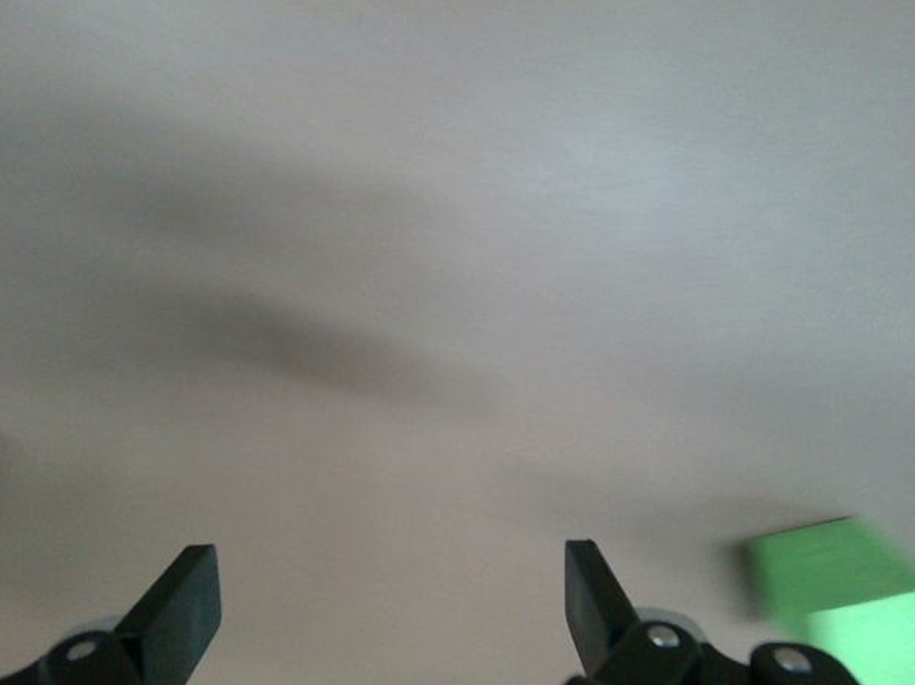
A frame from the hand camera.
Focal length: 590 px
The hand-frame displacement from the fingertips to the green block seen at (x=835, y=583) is 0.214 metres right, 0.080 metres down and 0.118 metres forward.
